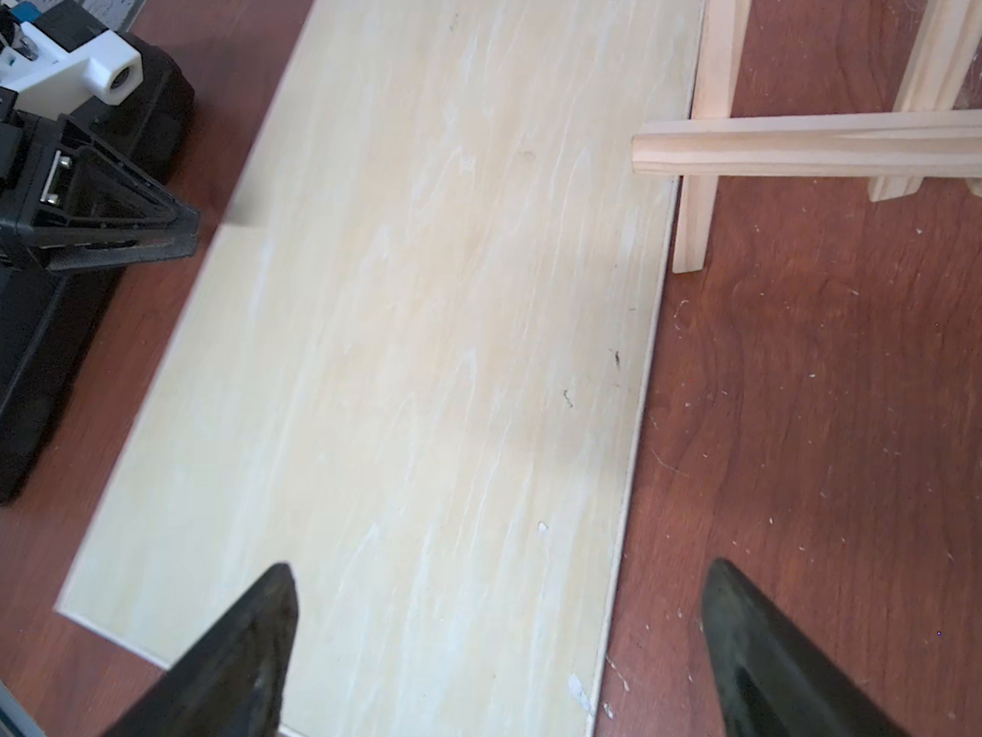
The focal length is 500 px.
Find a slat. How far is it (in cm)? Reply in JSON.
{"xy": [968, 134], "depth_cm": 15.9}
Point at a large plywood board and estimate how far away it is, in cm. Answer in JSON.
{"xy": [389, 418], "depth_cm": 28.7}
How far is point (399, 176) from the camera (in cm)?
34.8
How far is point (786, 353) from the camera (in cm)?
23.5
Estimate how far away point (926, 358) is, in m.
0.217
